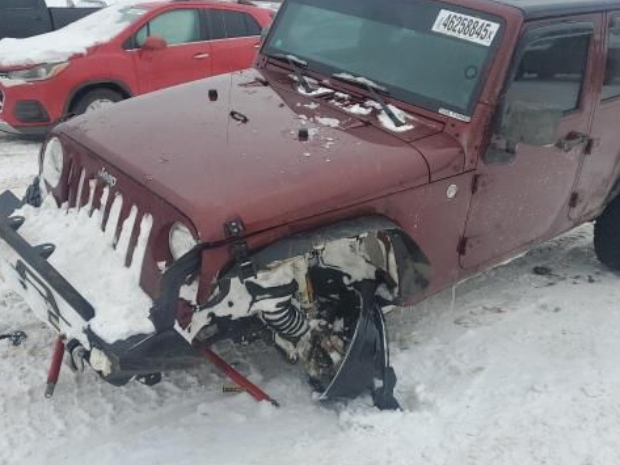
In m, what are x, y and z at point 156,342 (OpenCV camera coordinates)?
(-0.57, 0.41, 2.51)

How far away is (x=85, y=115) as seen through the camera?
11.3 feet

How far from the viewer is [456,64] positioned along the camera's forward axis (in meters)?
3.22

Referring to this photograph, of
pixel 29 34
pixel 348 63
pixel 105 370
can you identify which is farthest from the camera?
pixel 29 34

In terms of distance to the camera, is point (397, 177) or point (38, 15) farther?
point (38, 15)

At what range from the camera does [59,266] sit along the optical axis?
2.94 meters

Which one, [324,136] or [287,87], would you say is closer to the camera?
[324,136]

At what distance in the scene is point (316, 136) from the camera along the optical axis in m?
3.00

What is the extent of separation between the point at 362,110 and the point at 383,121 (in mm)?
156

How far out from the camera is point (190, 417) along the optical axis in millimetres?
3095

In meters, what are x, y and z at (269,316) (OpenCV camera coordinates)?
(-0.17, 0.36, 2.84)

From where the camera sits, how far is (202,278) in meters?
2.43

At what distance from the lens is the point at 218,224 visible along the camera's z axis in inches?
95.2

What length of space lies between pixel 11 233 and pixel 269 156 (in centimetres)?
130

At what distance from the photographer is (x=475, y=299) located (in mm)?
4299

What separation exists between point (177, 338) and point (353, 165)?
989 mm

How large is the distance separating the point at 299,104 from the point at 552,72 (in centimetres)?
134

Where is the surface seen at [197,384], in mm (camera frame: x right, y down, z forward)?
(-554, 749, 3328)

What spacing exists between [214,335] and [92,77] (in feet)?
17.5

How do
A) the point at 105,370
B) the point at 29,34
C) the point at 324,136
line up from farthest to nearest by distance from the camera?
the point at 29,34
the point at 324,136
the point at 105,370

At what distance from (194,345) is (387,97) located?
1561 millimetres

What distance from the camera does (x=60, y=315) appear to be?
2756 mm
